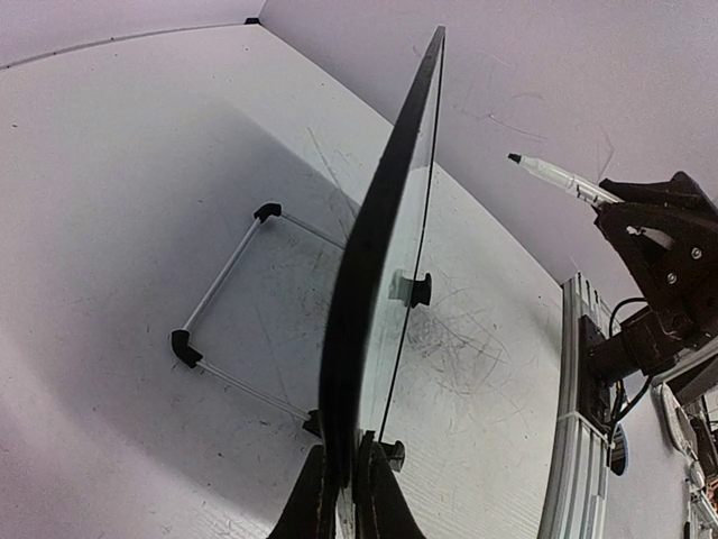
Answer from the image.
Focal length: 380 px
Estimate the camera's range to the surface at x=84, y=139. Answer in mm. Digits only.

267

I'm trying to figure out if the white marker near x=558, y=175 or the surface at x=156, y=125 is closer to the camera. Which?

white marker near x=558, y=175

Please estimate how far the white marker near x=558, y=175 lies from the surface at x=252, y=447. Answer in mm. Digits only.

228

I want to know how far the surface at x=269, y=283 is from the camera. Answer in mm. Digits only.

291

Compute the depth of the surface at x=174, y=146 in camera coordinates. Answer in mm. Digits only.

319

